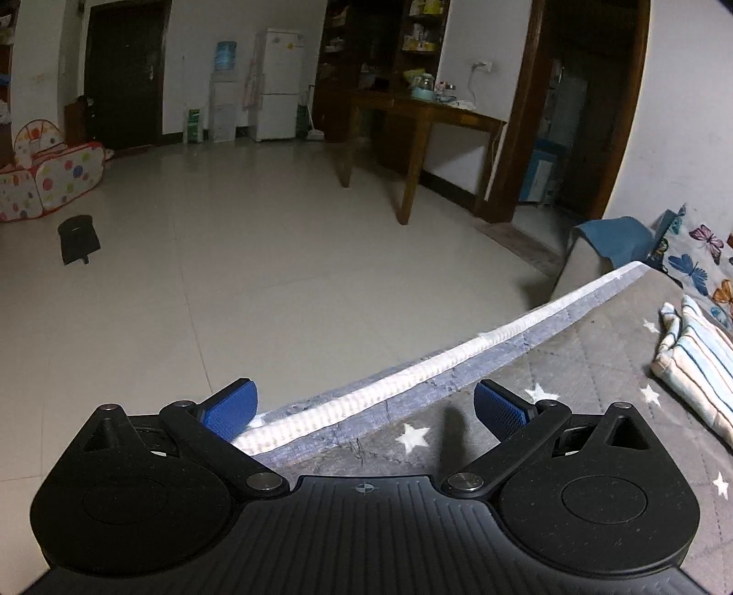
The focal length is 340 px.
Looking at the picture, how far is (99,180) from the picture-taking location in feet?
6.996

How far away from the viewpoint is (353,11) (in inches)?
118.99

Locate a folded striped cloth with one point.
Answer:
[697, 362]

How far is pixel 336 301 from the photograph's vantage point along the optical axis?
1.313 m

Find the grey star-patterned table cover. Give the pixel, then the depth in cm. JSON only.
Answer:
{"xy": [573, 389], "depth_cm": 18.2}

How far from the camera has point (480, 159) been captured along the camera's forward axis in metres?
2.276

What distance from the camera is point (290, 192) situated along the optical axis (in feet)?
7.366

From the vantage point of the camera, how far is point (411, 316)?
4.283 ft

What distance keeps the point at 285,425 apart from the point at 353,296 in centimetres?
120.8

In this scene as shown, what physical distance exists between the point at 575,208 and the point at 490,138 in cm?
156.5

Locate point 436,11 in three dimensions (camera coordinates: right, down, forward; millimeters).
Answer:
(617, -2511, 2123)

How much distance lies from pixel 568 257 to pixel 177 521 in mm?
1385

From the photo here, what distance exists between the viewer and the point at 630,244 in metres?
1.006

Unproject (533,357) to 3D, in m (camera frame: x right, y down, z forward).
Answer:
(0.111, 0.037, 0.205)

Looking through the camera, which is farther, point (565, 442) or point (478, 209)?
point (478, 209)

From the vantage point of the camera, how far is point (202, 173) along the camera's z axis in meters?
2.458

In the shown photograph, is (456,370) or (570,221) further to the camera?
(570,221)

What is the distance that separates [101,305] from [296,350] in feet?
2.731

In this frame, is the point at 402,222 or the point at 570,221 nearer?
the point at 402,222
